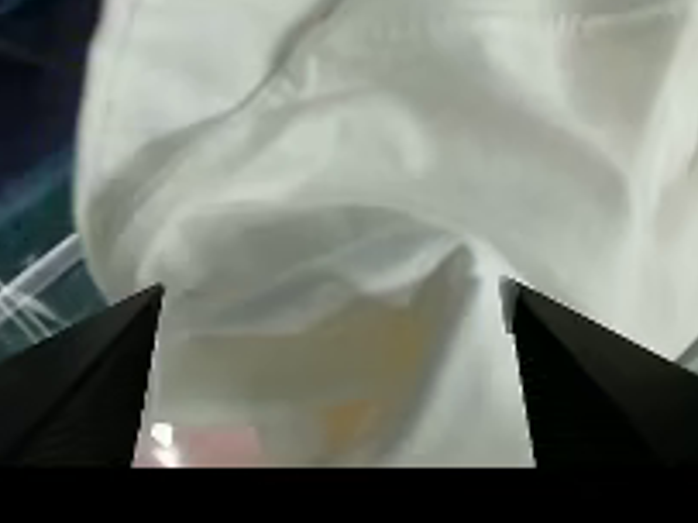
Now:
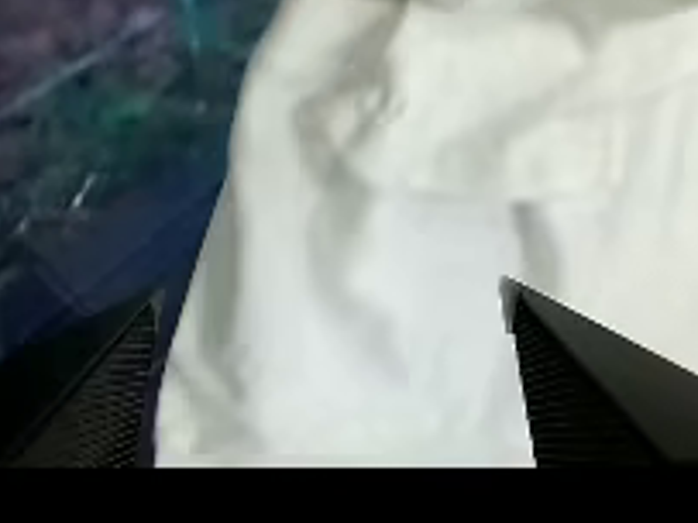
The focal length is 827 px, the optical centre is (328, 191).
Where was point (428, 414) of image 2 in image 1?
out of view
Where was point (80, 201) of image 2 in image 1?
out of view
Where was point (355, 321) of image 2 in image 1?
out of view
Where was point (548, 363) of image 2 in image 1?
on the gripper
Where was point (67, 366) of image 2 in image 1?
on the gripper
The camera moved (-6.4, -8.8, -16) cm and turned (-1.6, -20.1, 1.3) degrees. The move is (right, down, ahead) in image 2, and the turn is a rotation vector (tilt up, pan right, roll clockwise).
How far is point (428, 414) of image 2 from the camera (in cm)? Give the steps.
In image 1: out of view, so can't triangulate
Estimated depth ≈ 35.3 cm
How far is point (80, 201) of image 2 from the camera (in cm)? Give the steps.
In image 1: out of view, so can't triangulate
Estimated depth ≈ 26.6 cm
